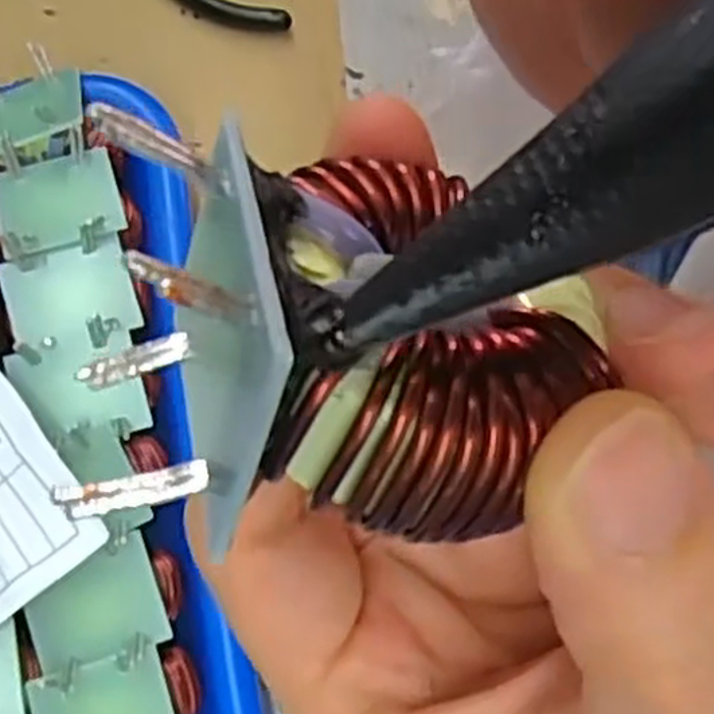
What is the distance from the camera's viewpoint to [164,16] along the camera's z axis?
1.140ft

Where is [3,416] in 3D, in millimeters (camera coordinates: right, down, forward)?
(-93, 15, 259)

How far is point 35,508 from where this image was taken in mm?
255

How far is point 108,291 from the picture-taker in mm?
285

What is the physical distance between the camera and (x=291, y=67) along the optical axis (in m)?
0.345

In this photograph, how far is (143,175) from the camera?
308 mm

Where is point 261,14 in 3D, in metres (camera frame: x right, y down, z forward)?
(-0.033, -0.119, 0.339)

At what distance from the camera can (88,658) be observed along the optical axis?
0.874 ft

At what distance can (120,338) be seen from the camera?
280 mm

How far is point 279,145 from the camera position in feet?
1.120

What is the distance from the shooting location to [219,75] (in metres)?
0.343
